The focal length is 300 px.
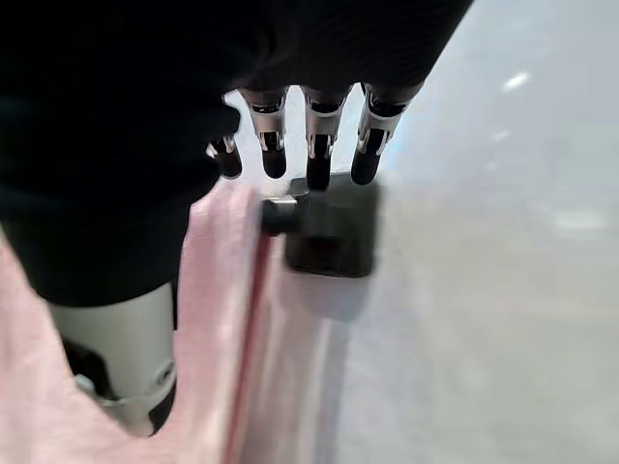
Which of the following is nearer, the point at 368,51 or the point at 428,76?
the point at 368,51

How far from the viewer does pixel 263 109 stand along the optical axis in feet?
0.466

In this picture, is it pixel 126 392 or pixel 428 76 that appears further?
pixel 428 76

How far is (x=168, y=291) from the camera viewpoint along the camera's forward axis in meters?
0.072

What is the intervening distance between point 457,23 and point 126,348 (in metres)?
0.115

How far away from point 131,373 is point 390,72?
105 millimetres

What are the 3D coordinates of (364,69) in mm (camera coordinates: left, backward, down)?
(-19, -86, -50)

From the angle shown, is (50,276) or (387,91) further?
(387,91)

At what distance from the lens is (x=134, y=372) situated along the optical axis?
7.1 centimetres

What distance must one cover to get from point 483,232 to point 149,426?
0.189 m

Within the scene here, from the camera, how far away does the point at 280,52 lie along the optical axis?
0.072 metres

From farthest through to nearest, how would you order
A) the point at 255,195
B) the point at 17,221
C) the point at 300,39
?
1. the point at 255,195
2. the point at 300,39
3. the point at 17,221

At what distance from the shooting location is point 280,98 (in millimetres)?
139

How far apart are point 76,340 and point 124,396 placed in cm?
1.8

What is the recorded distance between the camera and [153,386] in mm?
75

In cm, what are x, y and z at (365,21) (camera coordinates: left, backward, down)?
(-1.6, -7.2, -5.3)

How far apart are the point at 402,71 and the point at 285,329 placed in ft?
0.589

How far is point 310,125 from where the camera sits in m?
0.152

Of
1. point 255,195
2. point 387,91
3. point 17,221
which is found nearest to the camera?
point 17,221

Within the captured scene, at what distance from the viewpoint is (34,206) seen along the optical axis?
0.051 metres

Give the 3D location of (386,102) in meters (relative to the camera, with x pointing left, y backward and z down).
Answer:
(-0.035, -0.118, -0.055)

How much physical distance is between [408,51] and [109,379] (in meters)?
0.110

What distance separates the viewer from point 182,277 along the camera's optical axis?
0.214 m
